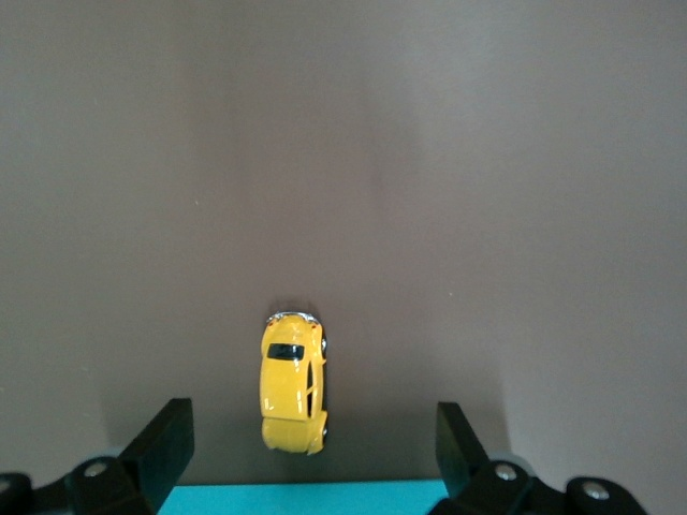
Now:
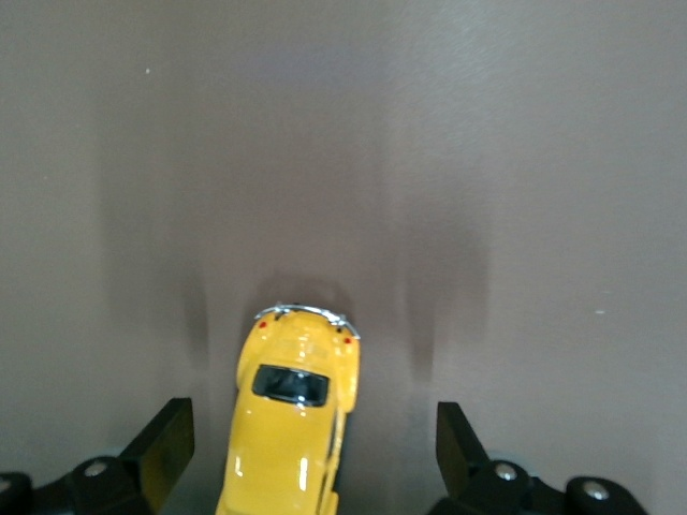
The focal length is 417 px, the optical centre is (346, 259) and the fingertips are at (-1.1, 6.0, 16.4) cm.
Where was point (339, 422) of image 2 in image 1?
[313, 367]
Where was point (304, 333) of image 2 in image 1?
[291, 325]
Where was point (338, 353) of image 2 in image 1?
[309, 333]
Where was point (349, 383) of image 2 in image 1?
[317, 347]
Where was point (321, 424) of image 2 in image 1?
[303, 369]
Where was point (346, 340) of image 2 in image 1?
[313, 327]
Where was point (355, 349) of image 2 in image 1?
[319, 330]
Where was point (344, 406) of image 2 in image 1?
[315, 360]
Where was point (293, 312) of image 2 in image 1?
[286, 316]
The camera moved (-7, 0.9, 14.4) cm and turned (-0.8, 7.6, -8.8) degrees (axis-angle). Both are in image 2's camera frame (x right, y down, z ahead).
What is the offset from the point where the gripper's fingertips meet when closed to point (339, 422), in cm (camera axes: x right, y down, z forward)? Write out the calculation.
Match in image 1: (313, 367)
Lens distortion: small
Corrected for the turn = (313, 367) rotated by (0.8, -7.6, 8.8) degrees = (241, 352)
Parallax in x = 241 − 339 = -98 px
Pixels from centre = 241 − 346 = -105 px
Depth = (focal length × move right − pixels from centre × move ahead) / parallax = (417 × (-7) − (-105) × 14.4) / (-98) = (-2919 − (-1512)) / (-98) = -1407 / (-98) = 14.4 cm
Right of the camera = (x − centre x) × depth / focal length = (339 − 346) × 14.4 / 417 = -0.2 cm
Down from the camera = (y − centre y) × depth / focal length = (422 − 259) × 14.4 / 417 = 5.6 cm
Offset = (right, down, depth) − fingertips = (-0.2, 5.6, 14.4) − (-1.1, 6.0, 16.4) = (0.9, -0.4, -2.0) cm
Between the fingers? yes
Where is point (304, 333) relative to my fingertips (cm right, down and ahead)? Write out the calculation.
Match in image 1: (291, 325)
Lens distortion: small
Corrected for the turn = (291, 325) rotated by (0.8, -7.6, 8.8) degrees = (224, 307)
Parallax in x = 224 − 304 = -80 px
Pixels from centre = 224 − 346 = -122 px
Depth = (focal length × move right − pixels from centre × move ahead) / parallax = (417 × (-7) − (-122) × 14.4) / (-80) = (-2919 − (-1756.8)) / (-80) = -1162.2 / (-80) = 14.5 cm
Right of the camera = (x − centre x) × depth / focal length = (304 − 346) × 14.5 / 417 = -1.5 cm
Down from the camera = (y − centre y) × depth / focal length = (333 − 259) × 14.5 / 417 = 2.6 cm
Offset = (right, down, depth) − fingertips = (-1.5, 2.6, 14.5) − (-1.1, 6.0, 16.4) = (-0.4, -3.4, -1.9) cm
Between the fingers? no
